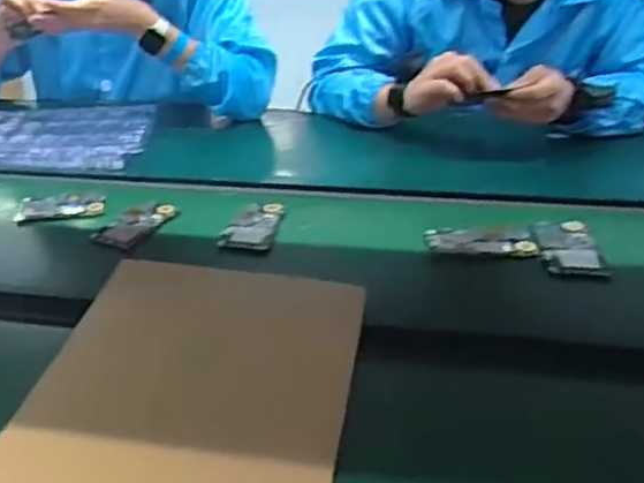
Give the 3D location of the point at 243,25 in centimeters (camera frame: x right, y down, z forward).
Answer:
(-14.2, -38.1, 127.4)

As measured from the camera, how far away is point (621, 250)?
1308mm

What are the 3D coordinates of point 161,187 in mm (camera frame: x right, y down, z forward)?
(-239, -81, 1038)

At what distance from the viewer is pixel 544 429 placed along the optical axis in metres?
1.148

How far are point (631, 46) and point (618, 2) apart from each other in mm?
73

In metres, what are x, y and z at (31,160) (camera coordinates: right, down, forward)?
(-0.459, -0.130, 1.074)

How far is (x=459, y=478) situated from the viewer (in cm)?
127.9

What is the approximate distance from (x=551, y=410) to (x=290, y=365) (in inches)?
24.12

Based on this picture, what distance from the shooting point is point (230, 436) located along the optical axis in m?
0.608

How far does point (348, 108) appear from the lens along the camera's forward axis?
4.159 feet

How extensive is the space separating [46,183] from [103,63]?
377mm

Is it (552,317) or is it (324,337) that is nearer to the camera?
(324,337)

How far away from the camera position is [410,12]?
4.214 ft

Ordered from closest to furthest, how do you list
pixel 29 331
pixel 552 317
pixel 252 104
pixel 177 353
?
pixel 177 353
pixel 29 331
pixel 552 317
pixel 252 104

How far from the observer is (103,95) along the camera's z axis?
1353 millimetres

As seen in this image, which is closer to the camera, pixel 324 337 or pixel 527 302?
pixel 324 337

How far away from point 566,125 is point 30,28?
0.877m

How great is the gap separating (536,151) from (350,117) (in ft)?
1.036

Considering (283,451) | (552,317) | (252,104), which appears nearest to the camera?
(283,451)

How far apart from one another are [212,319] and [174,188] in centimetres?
37.4

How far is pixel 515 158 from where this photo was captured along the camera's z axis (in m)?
1.306

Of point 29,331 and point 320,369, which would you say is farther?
point 29,331

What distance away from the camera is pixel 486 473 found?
1.241 meters
